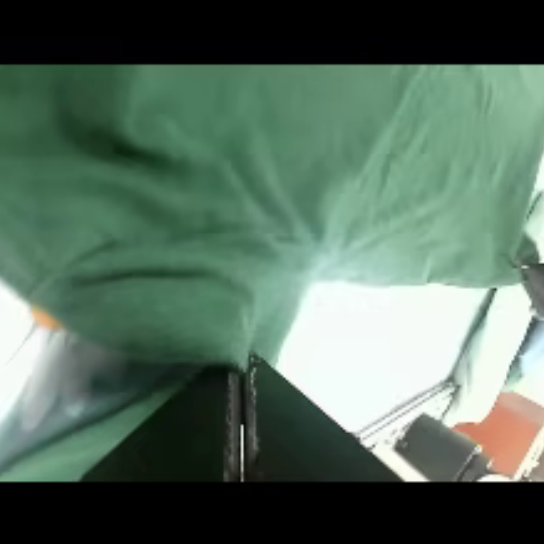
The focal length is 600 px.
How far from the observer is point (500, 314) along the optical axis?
0.779 meters

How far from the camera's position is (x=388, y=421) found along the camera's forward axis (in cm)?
60.7

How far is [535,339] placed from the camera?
40.28 inches

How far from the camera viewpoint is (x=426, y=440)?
2.139ft

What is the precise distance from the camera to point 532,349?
1022mm

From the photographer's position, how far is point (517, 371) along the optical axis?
3.295ft

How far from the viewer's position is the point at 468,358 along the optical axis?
2.599 ft

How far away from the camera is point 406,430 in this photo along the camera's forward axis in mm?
666
